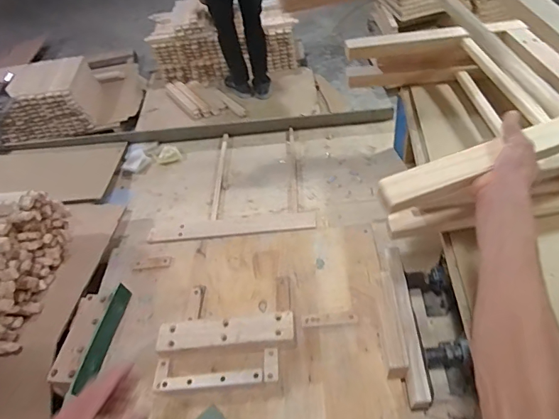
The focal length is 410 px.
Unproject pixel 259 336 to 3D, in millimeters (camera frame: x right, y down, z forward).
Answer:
(-35, 234, 764)

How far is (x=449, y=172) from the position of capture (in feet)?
1.638

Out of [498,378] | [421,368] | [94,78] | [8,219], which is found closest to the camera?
[498,378]

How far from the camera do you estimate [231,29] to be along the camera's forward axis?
2.355m

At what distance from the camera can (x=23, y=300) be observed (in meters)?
0.840

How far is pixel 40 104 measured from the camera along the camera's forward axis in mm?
2356

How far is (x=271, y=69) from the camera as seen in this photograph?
2.597m

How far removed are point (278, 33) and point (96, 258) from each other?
2.026 meters

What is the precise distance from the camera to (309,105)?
99.65 inches

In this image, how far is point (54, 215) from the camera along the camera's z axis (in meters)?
0.930

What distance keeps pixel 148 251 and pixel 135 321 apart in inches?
6.72

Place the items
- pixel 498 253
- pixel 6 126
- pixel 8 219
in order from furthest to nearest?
pixel 6 126
pixel 8 219
pixel 498 253

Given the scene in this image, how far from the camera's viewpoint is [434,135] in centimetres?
83.9

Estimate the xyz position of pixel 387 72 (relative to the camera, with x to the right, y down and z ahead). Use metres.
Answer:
(0.259, -0.330, 0.974)

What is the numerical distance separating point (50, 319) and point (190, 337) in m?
0.280

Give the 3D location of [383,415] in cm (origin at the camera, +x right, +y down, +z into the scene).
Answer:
(17.6, 34.7, 68.3)

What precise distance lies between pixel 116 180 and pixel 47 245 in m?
0.315

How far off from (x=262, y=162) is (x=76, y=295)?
0.564 meters

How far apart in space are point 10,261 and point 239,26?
6.357ft

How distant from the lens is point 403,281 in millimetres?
776

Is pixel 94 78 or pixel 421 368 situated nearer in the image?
pixel 421 368

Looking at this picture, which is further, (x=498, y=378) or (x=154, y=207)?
(x=154, y=207)
